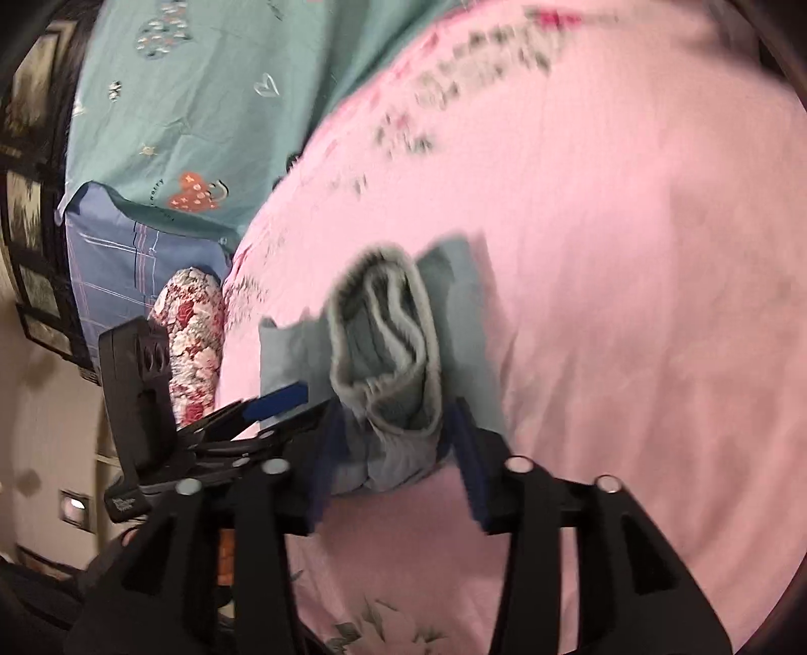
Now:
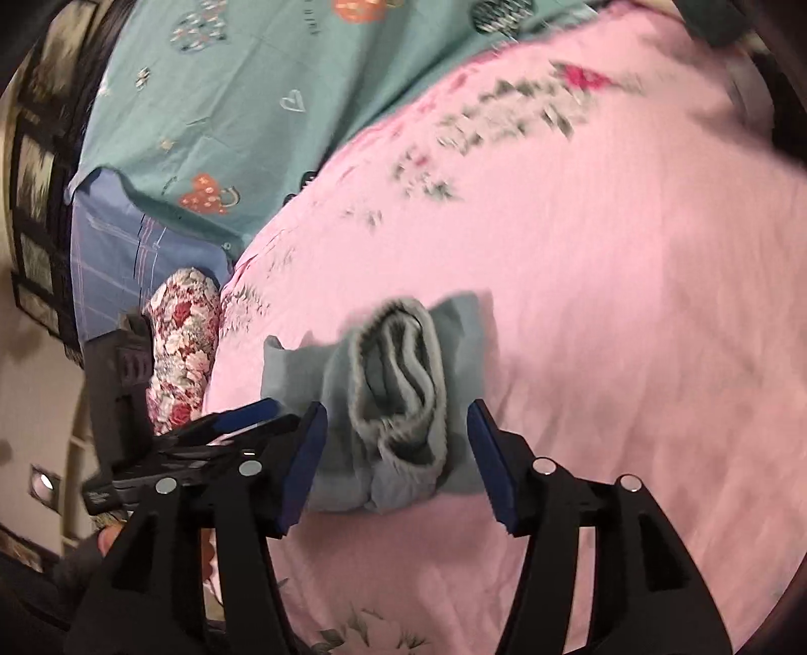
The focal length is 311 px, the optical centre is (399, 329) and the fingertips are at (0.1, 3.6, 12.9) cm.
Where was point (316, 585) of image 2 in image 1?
[330, 576]
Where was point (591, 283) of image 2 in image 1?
[592, 210]
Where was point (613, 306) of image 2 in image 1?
[619, 231]
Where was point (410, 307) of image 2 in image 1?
[391, 254]
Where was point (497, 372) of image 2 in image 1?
[497, 318]
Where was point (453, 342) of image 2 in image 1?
[443, 290]
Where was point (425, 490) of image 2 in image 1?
[425, 461]
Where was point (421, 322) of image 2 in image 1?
[405, 270]
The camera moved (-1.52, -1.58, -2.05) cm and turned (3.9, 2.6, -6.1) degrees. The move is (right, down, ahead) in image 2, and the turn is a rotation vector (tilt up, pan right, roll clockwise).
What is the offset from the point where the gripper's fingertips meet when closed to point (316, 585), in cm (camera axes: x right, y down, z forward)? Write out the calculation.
Match in image 1: (330, 576)
Lens distortion: large, but it has little effect on this depth
Without the rotation = (330, 576) rotated by (-3.9, -2.6, 6.1) degrees = (281, 606)
Disparity in x = 281 - 316 = -35 px
Pixels from centre = 281 - 399 = -118 px
Depth = (focal length × move right - pixels from centre × move ahead) / disparity = (311 × (-1.52) - (-118) × (-2.05)) / (-35) = (-472.72 - 241.9) / (-35) = -714.62 / (-35) = 20.4 cm
Right of the camera ≈ -7.6 cm
Down from the camera ≈ 23.5 cm
From the fingertips = (right, down, depth) - fingertips = (-7.6, 23.5, 20.4) - (0.1, 3.6, 12.9) = (-7.7, 19.9, 7.5) cm
Is that point where the fingertips would close? no
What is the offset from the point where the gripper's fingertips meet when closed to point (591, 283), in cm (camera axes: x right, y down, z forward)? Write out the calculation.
Match in image 1: (592, 210)
Lens distortion: too large to triangulate
Depth ≈ 16.4 cm
Right of the camera ≈ 11.9 cm
Down from the camera ≈ -2.8 cm
From the fingertips = (right, down, depth) - fingertips = (11.9, -2.8, 16.4) - (0.1, 3.6, 12.9) = (11.8, -6.4, 3.5) cm
Is that point where the fingertips would close? no
